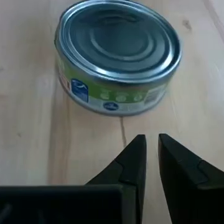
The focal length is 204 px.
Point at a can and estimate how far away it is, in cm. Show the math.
Location: (118, 59)
Opposite edges: (58, 58), (180, 58)
Size in pixels = 180 - 58 = 122 px
Physical size ≈ 7.6 cm
Distance from the camera = focal length * physical size / size in pixels = 204 * 7.6 / 122 = 12.7 cm
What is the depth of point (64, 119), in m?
0.128
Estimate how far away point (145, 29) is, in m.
0.140
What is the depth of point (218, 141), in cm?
14.6
